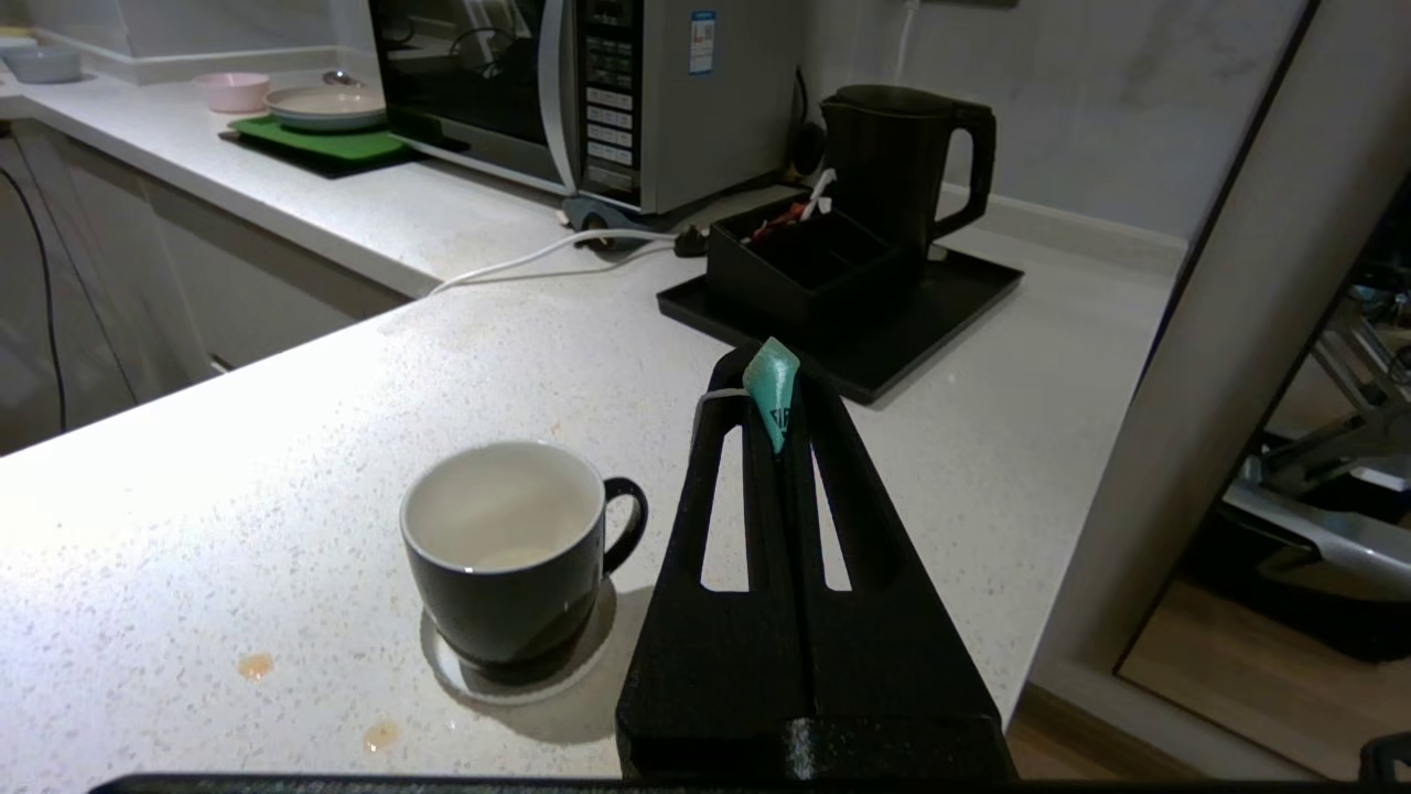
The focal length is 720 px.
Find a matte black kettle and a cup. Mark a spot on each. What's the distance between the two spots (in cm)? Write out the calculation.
Matte black kettle: at (894, 122), depth: about 69.5 cm
Cup: at (507, 503), depth: about 36.0 cm
Offset in the image plane: about 42.7 cm
Depth offset = 69.5 - 36.0 = 33.5 cm
Straight-line distance = sqrt(offset in the image plane^2 + depth offset^2) = sqrt(42.7^2 + 33.5^2) = 54.3 cm
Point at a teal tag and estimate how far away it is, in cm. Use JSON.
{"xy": [772, 371], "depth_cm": 10.9}
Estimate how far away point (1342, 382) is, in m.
1.532
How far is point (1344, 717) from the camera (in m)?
1.371
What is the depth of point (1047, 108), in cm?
88.8
